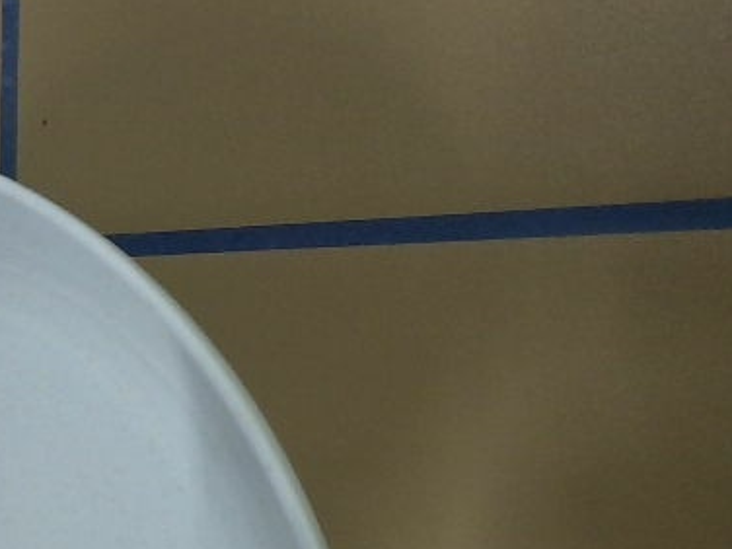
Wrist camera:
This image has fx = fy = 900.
For pixel <39, 69> versus pixel <567, 125>, the deeper object is pixel <39, 69>.
Looking through the camera, pixel <256, 246> is about 35.6 centimeters away.
The estimated depth of pixel <481, 92> from the camera is 33.2 centimeters.
The distance from the camera to pixel <419, 65> is 34.0 centimeters.
Taking depth into account, pixel <256, 246> and pixel <688, 96> are 16.4 centimeters apart.
